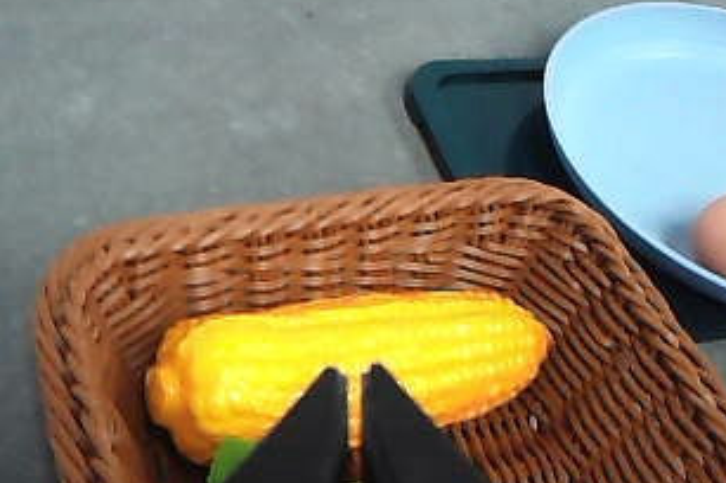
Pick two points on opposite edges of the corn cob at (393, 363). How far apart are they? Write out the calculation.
True size: about 13.5 cm
Edges: (147, 399), (547, 342)
Size in the image = sqrt((547 - 147)^2 + (399 - 342)^2) = 404 px
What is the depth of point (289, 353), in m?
0.32
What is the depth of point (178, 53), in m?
0.50
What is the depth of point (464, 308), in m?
0.35
